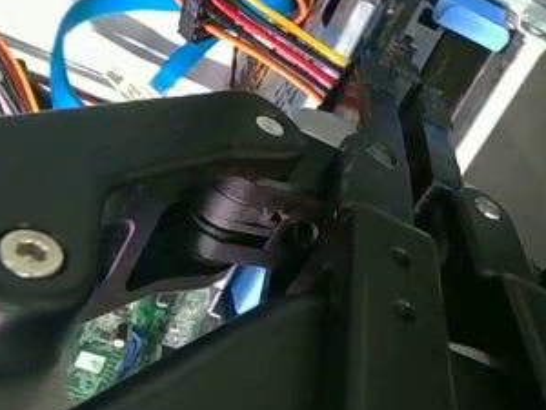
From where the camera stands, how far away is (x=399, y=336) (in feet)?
0.27

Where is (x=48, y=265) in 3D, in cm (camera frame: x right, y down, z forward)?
(-2.2, 0.6, 7.4)

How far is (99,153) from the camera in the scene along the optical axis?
91 mm

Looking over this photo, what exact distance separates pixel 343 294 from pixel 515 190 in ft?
0.61

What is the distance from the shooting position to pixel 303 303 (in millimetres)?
90

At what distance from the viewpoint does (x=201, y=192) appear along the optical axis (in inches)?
4.37

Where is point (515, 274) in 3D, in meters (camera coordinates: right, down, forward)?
(0.038, 0.011, 0.111)

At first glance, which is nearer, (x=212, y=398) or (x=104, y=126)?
(x=212, y=398)

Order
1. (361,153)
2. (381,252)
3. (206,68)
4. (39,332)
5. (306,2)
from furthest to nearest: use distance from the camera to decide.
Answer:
(206,68) > (306,2) > (361,153) > (381,252) > (39,332)

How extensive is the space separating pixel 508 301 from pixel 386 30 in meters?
0.09

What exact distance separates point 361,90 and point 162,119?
0.06 m

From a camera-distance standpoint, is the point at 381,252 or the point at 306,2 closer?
the point at 381,252

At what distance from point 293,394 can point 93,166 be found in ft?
0.12

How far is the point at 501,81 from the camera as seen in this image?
0.17 metres

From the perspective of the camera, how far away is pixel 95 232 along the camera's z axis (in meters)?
0.08

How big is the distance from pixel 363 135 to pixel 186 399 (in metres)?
0.07

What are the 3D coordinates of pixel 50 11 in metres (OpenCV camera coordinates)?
(-0.094, -0.082, 0.311)

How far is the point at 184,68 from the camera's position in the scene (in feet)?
0.85

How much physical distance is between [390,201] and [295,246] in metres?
0.02

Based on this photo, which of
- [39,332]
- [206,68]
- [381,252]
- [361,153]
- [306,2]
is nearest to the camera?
[39,332]

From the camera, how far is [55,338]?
0.07m

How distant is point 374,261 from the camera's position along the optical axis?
0.09m
